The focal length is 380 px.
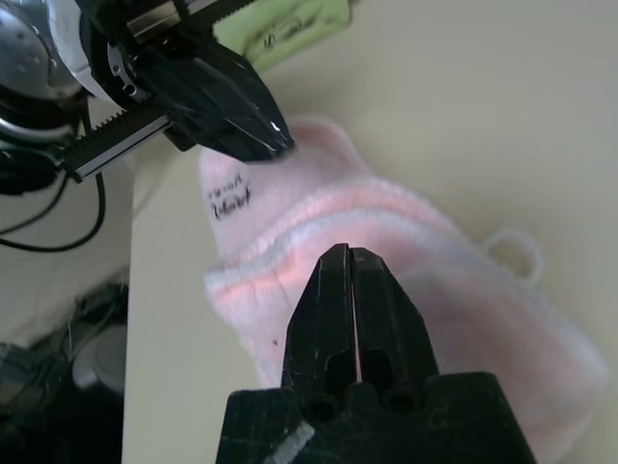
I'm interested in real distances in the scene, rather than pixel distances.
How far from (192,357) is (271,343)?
2.43 inches

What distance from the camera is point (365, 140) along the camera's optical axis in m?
0.28

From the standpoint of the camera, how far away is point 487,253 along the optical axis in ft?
0.65

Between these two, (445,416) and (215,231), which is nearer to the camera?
(445,416)

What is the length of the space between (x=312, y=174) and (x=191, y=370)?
0.14 m

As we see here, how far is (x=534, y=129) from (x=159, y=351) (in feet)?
0.89

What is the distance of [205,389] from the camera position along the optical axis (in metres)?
0.20

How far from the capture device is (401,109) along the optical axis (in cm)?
29.2

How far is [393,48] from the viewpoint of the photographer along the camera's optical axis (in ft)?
1.14

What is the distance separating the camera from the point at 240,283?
0.19 metres

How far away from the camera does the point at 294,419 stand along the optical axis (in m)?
0.06

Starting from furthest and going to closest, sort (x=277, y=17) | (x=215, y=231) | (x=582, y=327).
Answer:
(x=277, y=17) → (x=215, y=231) → (x=582, y=327)

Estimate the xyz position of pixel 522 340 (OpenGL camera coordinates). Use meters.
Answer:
(0.085, -0.042, -0.146)

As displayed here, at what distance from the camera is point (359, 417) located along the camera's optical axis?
0.06 m

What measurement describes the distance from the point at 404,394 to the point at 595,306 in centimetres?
15.4

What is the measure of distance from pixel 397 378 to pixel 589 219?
182mm

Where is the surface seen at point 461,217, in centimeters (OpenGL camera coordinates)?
(9.0, 0.9, -21.7)

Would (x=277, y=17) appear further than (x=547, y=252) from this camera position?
Yes

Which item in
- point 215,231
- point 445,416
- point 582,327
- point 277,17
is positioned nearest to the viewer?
point 445,416

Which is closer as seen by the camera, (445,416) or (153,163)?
(445,416)

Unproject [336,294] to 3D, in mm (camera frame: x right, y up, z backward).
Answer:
(8, -16, -97)

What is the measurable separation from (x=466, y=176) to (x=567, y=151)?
59 mm

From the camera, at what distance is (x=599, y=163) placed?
0.21 metres
